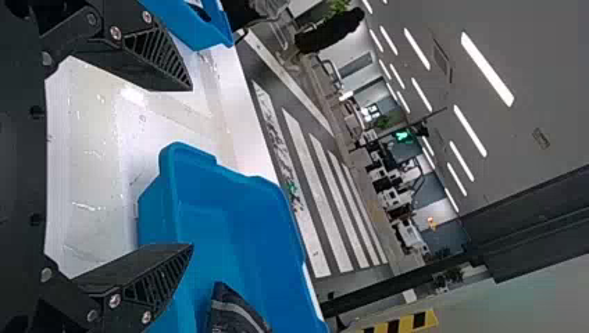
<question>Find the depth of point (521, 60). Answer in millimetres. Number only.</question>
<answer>3373</answer>
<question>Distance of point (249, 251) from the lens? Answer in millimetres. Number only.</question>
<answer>439</answer>
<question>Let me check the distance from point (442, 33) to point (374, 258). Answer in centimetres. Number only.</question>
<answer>404.7</answer>
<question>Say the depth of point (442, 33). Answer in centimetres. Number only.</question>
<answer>516.5</answer>
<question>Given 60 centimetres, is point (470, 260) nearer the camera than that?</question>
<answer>Nope</answer>
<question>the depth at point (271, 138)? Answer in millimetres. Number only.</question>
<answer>3191</answer>
